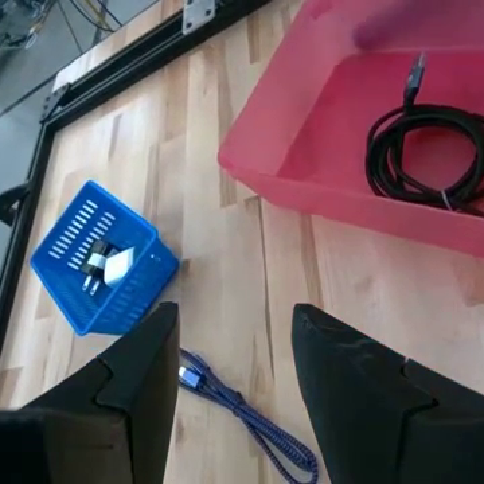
Q1. In the photo, does the blue basket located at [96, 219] appear to the left of the hand? (yes/no)
A1. yes

Q2. What forward distance along the gripper's pointing direction separates the fingertips from the blue basket?
A2. 14.7 inches

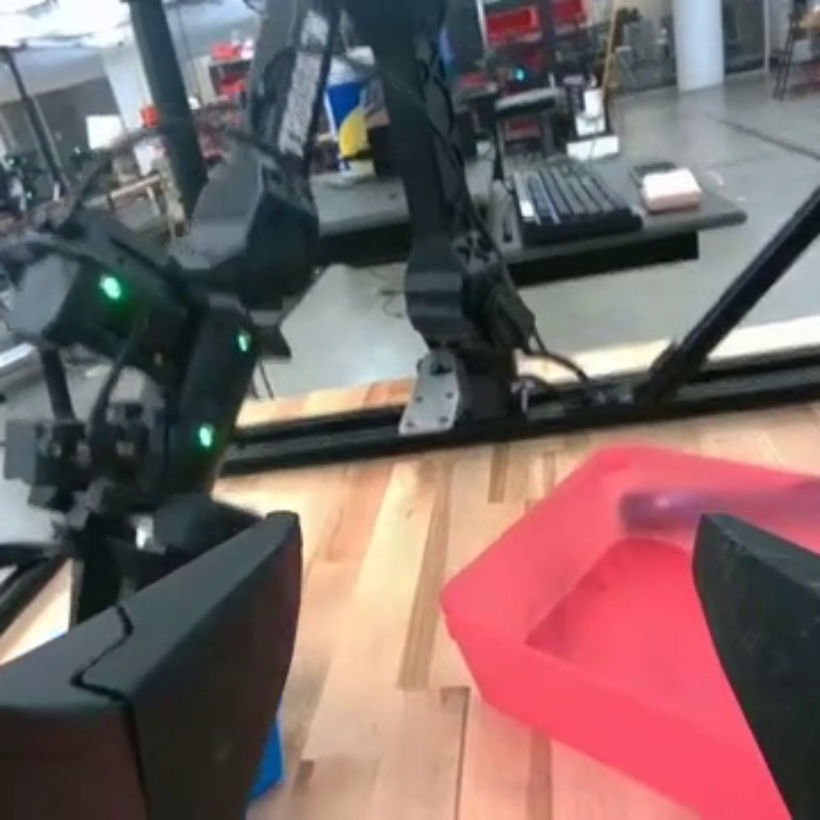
Q3. In the photo, does the pink bin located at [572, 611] appear to the left of the hand? (yes/no)
A3. no

Q4. What forward distance along the gripper's pointing direction separates the fingertips from the pink bin?
A4. 11.1 inches

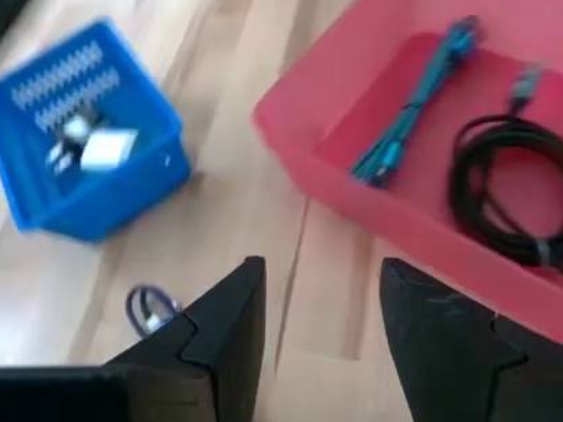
Q5. In the photo, does the blue basket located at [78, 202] appear to the left of the hand? (yes/no)
A5. yes

Q6. What forward distance along the gripper's pointing direction separates the fingertips from the blue basket?
A6. 5.8 inches

